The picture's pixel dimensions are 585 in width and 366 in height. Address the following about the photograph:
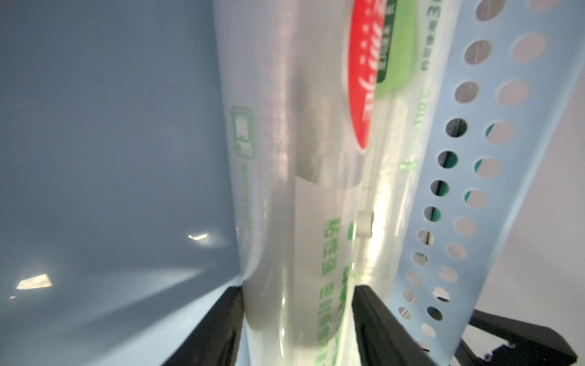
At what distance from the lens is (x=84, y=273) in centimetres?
6.9

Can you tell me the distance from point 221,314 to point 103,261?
44 mm

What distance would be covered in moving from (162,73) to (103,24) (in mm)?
16

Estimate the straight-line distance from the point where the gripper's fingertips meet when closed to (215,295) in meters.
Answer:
0.042

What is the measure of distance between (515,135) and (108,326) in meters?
0.176

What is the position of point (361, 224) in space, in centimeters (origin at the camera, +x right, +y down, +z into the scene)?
(2.9, 1.8, 8.9)

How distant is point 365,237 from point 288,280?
0.045 metres

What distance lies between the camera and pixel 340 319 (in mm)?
81

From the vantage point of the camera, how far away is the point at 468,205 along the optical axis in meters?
0.100

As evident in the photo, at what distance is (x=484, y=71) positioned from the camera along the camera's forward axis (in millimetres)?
83

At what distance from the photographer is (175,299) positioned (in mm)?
92

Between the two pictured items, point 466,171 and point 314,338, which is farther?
point 466,171

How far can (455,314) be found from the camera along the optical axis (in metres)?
0.117

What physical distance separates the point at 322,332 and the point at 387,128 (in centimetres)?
7.4

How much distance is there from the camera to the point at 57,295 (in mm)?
66

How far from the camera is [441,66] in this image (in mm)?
75

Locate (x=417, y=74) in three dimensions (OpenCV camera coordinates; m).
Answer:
(0.042, -0.034, 0.070)

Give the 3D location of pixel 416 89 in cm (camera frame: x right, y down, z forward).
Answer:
(4.3, -3.0, 7.2)

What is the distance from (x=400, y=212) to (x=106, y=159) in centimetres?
11.5

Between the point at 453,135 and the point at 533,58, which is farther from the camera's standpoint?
the point at 453,135

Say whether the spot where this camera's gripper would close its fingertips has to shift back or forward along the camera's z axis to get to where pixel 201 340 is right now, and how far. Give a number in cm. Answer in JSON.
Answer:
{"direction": "back", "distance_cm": 3.4}

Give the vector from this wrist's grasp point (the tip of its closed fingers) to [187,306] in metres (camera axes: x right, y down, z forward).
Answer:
(-0.050, 0.005, 0.002)

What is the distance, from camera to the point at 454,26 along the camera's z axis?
0.077 metres

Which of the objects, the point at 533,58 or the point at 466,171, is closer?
the point at 533,58

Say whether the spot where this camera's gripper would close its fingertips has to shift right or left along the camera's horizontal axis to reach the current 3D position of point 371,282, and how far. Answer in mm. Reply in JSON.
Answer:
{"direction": "right", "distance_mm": 41}
